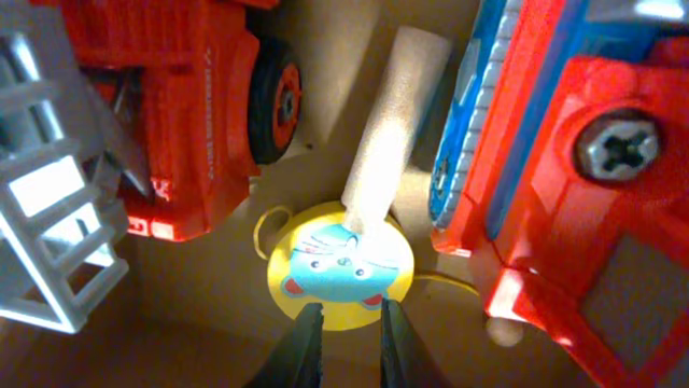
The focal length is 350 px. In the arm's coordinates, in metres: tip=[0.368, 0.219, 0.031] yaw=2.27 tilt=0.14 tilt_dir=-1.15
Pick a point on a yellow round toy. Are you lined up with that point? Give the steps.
Yellow round toy: pixel (334, 268)
Where the gripper would land: (350, 271)
Gap right in the image ≈ -0.006 m
Gap up in the image ≈ 0.001 m
Image right, in the arm's axes = (cos(yaw), sin(yaw)) = (cos(2.27), sin(2.27)) = (-0.644, 0.765)
Image up, in the arm's axes = (-sin(yaw), cos(yaw)) = (-0.765, -0.644)
Move = gap right × image right + gap up × image up = -0.006 × (-0.644, 0.765) + 0.001 × (-0.765, -0.644) = (0.003, -0.005) m
Goal = tip + move = (0.368, 0.219) + (0.003, -0.005) = (0.371, 0.214) m
Distance to move = √(0.003² + (-0.005)²) = 0.006 m
Lined up (within 0.02 m)? 0.006 < 0.02, so yes
